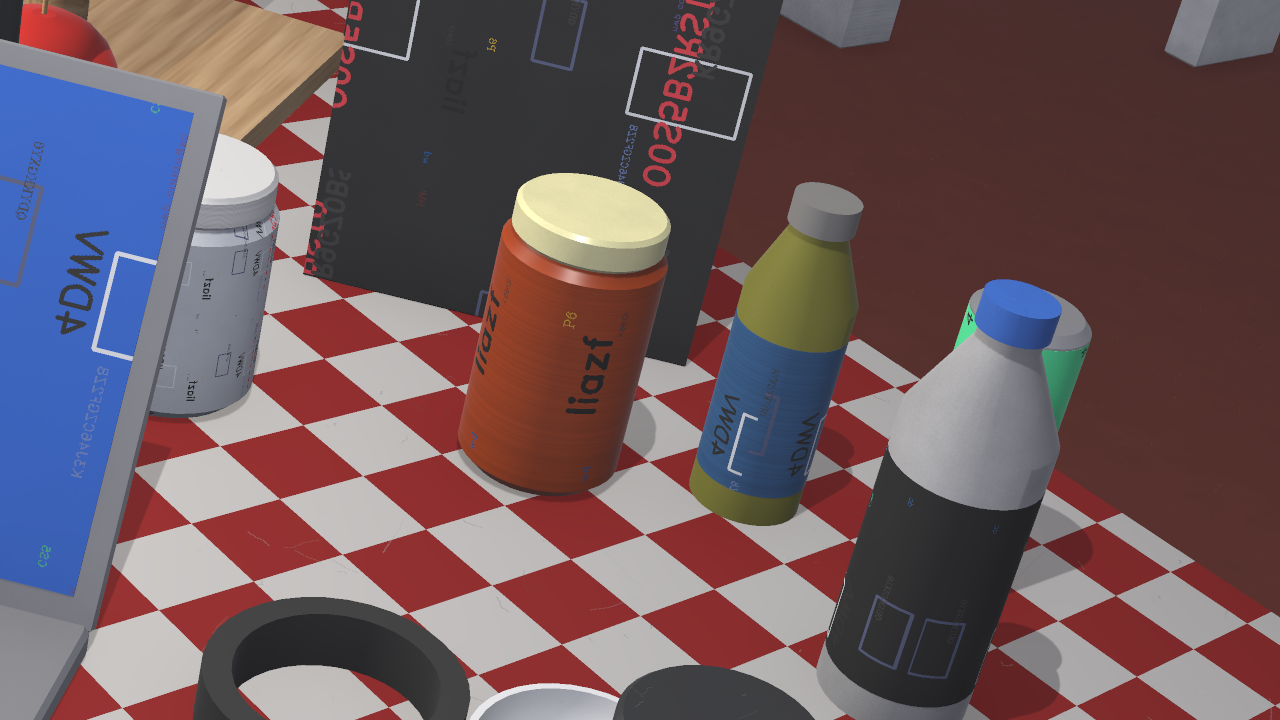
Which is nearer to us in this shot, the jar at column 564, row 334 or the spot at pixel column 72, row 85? the spot at pixel column 72, row 85
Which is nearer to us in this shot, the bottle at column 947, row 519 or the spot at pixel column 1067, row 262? the bottle at column 947, row 519
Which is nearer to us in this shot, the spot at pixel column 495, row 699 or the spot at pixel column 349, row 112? the spot at pixel column 495, row 699
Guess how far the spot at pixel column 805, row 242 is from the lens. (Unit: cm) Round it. ~100 cm
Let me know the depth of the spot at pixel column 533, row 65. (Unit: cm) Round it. ~111 cm
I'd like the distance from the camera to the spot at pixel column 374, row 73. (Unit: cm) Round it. ~111 cm
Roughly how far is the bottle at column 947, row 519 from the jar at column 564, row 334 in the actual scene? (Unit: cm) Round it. ~19 cm
